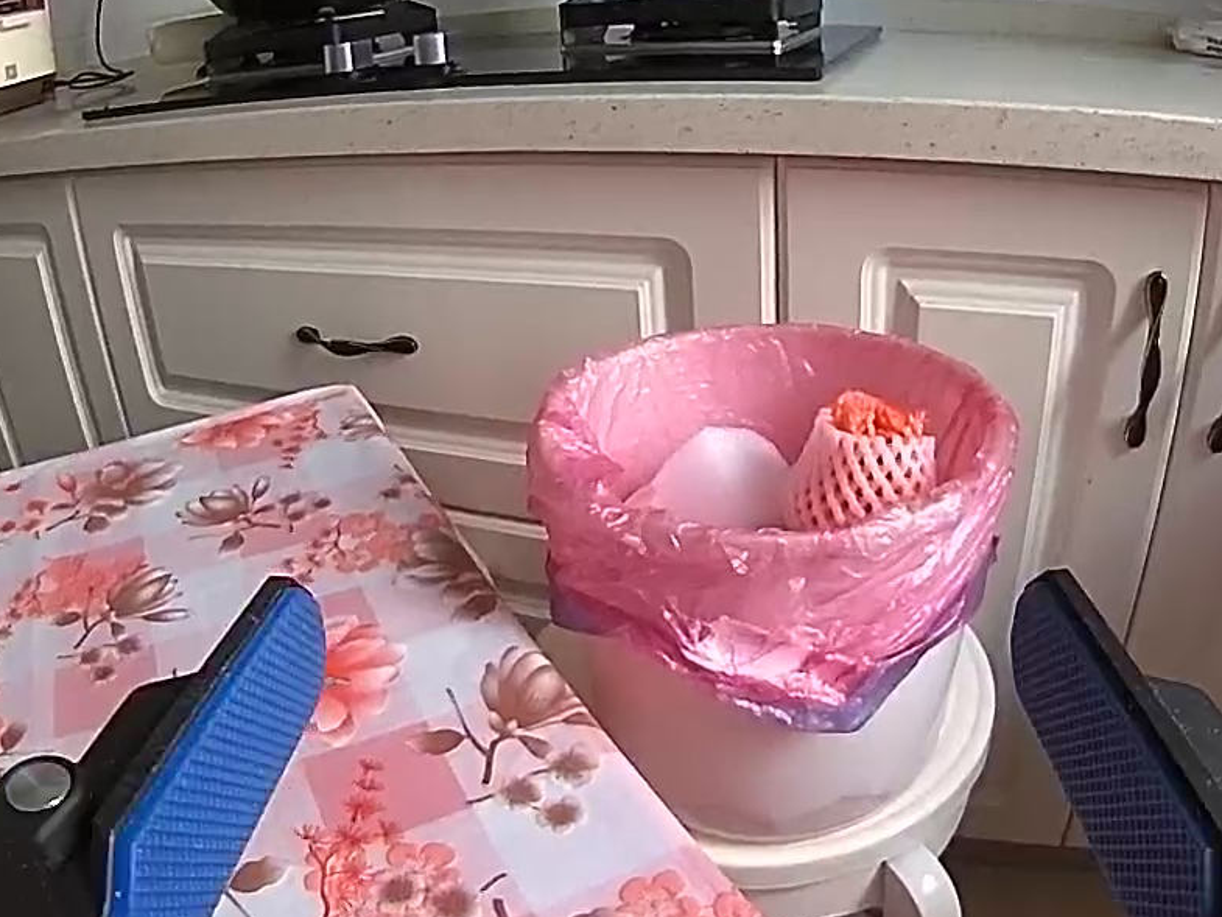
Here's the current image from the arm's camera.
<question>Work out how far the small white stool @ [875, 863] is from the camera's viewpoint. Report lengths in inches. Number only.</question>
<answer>18.9</answer>
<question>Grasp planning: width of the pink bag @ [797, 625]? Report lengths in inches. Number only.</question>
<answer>8.8</answer>
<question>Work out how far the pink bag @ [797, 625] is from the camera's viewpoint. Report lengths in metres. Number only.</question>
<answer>0.391</answer>
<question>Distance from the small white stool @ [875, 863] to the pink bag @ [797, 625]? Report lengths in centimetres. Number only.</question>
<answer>20.9</answer>
